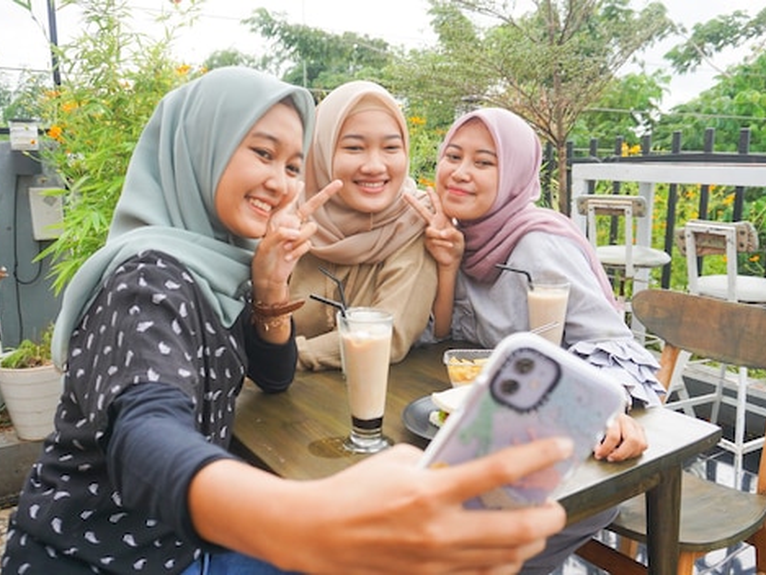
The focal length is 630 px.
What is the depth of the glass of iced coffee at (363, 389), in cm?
128.9
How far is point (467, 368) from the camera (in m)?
1.509
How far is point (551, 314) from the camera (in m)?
1.669
